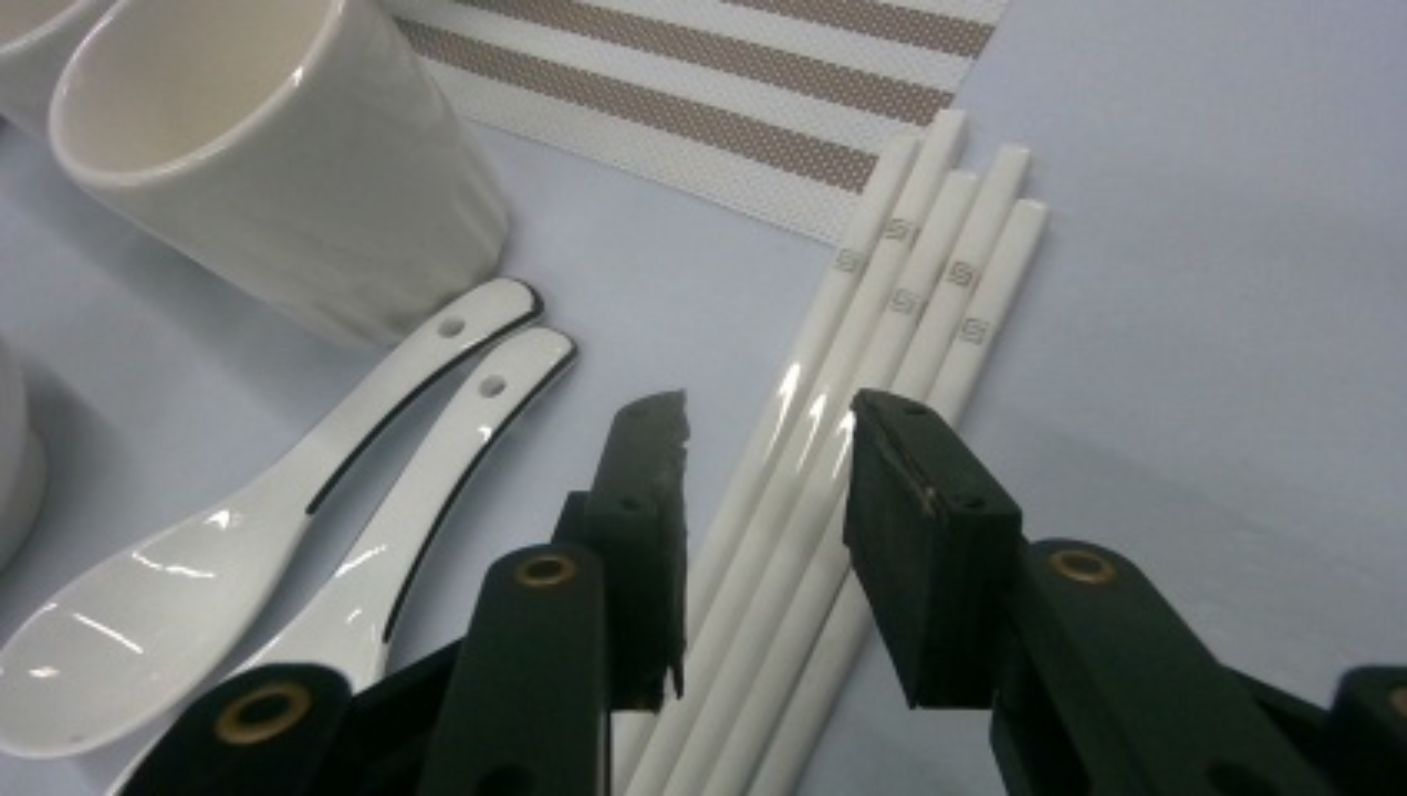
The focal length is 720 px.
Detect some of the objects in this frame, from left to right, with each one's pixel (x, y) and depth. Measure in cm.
white ceramic spoon: [141, 628]; 15.0 cm
white ceramic cup: [303, 154]; 12.5 cm
white ceramic spoon: [346, 625]; 13.9 cm
white chopstick: [748, 641]; 13.0 cm
white chopstick: [761, 668]; 12.8 cm
striped woven placemat: [771, 111]; 18.1 cm
white chopstick: [847, 625]; 12.8 cm
white chopstick: [881, 194]; 15.6 cm
white chopstick: [940, 147]; 15.8 cm

